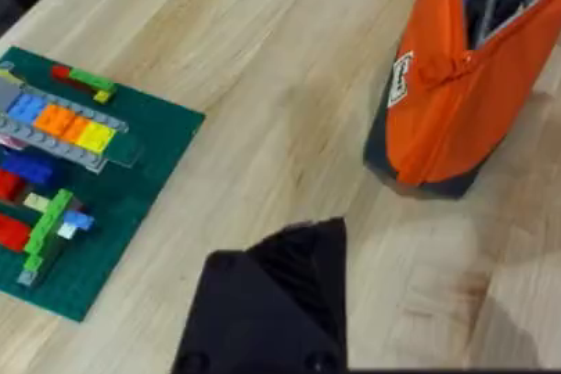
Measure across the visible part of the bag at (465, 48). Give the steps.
True size ~ 9.3 cm
Opposite edges: (408, 23), (535, 79)
Size in the image = sqrt((535 - 408)**2 + (79 - 23)**2) = 139 px
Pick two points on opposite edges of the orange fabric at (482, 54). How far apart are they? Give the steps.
True size ~ 9.2 cm
Opposite edges: (409, 22), (534, 78)
Size in the image = sqrt((534 - 409)**2 + (78 - 22)**2) = 137 px
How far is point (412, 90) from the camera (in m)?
0.320
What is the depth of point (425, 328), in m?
0.314
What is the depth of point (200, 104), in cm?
37.3
